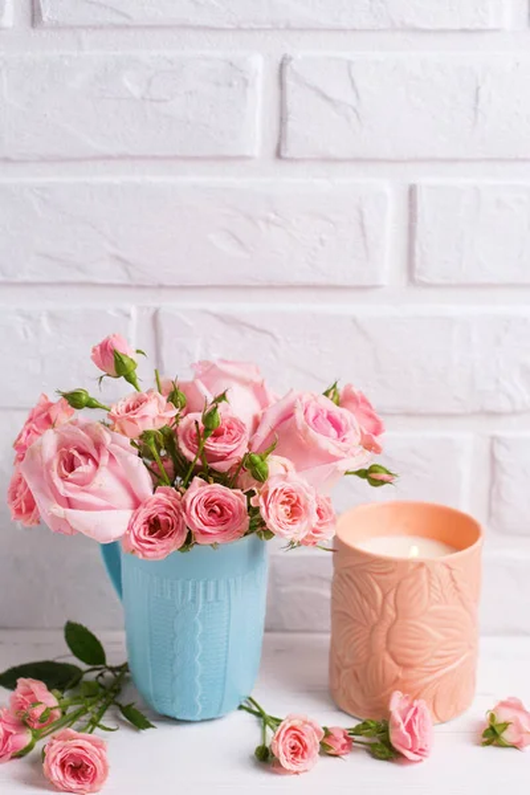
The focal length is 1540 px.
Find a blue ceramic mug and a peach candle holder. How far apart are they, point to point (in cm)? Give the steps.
Blue ceramic mug: pixel (194, 624), depth ~ 85.6 cm
Peach candle holder: pixel (404, 611), depth ~ 85.8 cm
Offset across the image ~ 11.8 cm
Depth offset = 85.8 - 85.6 = 0.2 cm
Total distance = sqrt(offset across the image**2 + depth offset**2) = sqrt(11.8**2 + 0.2**2) = 11.8 cm
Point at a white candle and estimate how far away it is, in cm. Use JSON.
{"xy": [406, 546], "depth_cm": 90.8}
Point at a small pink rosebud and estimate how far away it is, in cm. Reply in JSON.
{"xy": [410, 726], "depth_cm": 84.1}
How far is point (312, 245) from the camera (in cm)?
94.9
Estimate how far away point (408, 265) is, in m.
0.953
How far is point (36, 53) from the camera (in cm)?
92.7
